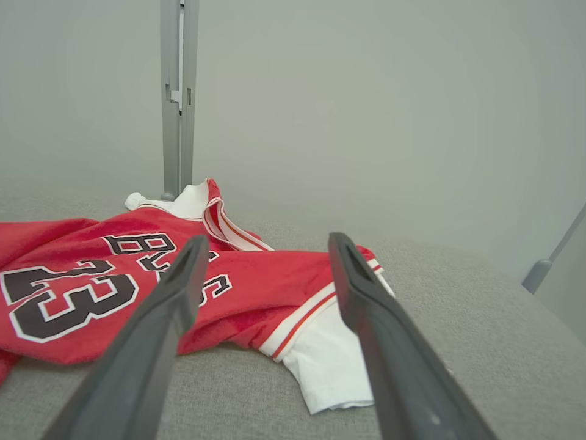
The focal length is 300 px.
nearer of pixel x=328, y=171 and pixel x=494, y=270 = pixel x=494, y=270
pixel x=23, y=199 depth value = 368 mm
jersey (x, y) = x=68, y=286
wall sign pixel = not in the image
